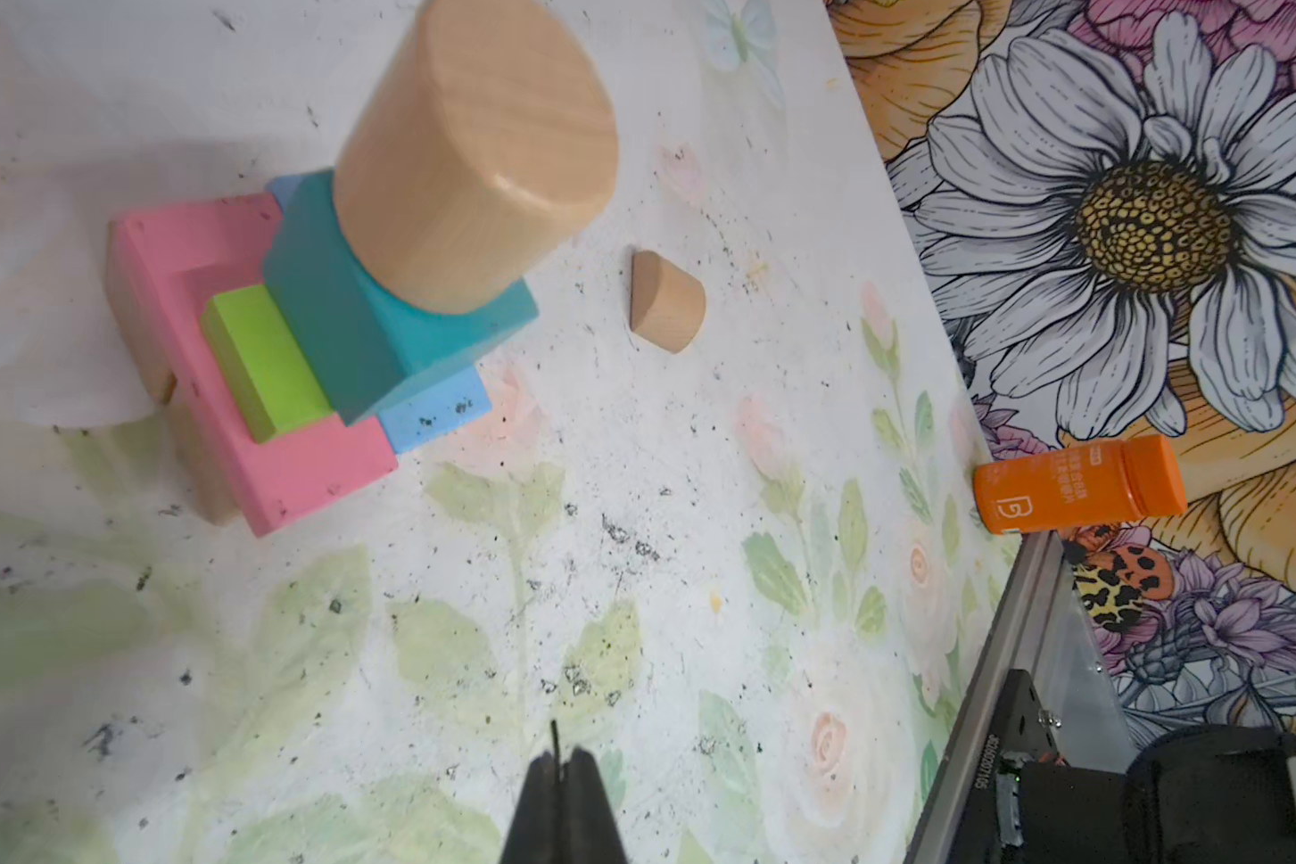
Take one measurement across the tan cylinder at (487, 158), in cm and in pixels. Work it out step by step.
Real span ≈ 2.9 cm
Edges: (373, 96), (594, 217)
Span in the image = √((594 − 373)² + (217 − 96)²) = 252 px
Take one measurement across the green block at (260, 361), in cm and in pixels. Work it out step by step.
Real span ≈ 1.4 cm
Edges: (225, 379), (296, 343)
Span in the image = √((296 − 225)² + (379 − 343)²) = 80 px
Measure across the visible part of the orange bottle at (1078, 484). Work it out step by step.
Real span ≈ 5.1 cm
Edges: (1073, 446), (1084, 524)
Span in the image = √((1084 − 1073)² + (524 − 446)²) = 79 px
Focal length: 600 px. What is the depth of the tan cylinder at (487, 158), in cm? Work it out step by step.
Depth = focal length × real span / span in the image = 600 × 2.9 / 252 = 6.9 cm
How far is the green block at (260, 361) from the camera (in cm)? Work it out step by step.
Depth = focal length × real span / span in the image = 600 × 1.4 / 80 = 10.5 cm
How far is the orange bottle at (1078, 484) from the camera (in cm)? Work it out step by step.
Depth = focal length × real span / span in the image = 600 × 5.1 / 79 = 38.7 cm
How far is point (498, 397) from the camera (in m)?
0.205
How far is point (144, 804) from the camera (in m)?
0.127
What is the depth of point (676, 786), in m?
0.219
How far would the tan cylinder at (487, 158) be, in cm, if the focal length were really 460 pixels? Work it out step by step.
Depth = focal length × real span / span in the image = 460 × 2.9 / 252 = 5.3 cm
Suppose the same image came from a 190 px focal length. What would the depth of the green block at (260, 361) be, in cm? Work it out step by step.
Depth = focal length × real span / span in the image = 190 × 1.4 / 80 = 3.3 cm
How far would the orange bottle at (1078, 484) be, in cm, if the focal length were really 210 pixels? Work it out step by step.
Depth = focal length × real span / span in the image = 210 × 5.1 / 79 = 13.6 cm
